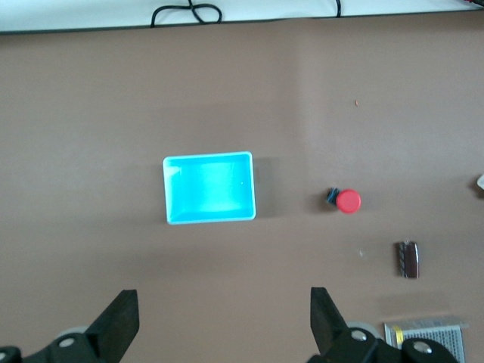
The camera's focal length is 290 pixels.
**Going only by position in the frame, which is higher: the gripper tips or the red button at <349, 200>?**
the red button at <349, 200>

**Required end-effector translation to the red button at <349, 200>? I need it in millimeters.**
right by 173 millimetres / up by 13 millimetres / forward by 294 millimetres

